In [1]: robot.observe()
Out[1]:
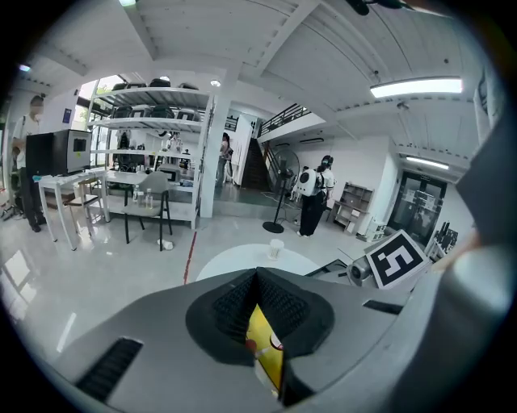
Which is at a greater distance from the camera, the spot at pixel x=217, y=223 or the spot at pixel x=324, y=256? spot at pixel x=217, y=223
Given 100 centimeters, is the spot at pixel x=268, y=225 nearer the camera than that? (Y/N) N
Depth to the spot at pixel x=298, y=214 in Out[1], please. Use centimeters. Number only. 306
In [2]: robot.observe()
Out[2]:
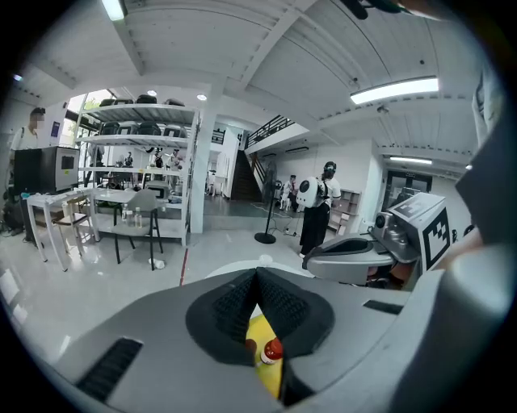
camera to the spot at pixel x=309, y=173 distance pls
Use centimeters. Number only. 447
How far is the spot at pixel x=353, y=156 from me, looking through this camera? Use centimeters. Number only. 304
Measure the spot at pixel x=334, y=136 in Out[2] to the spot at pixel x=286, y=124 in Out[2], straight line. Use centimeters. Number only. 211
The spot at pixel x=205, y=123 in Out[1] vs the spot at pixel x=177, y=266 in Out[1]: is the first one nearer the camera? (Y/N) N
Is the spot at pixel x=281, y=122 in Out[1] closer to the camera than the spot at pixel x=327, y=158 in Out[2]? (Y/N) N
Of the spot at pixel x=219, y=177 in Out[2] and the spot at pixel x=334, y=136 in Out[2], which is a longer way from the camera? spot at pixel x=219, y=177 in Out[2]
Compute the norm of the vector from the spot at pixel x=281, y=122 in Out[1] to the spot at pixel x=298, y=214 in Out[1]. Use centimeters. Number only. 485
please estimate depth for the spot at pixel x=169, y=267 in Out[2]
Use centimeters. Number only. 113
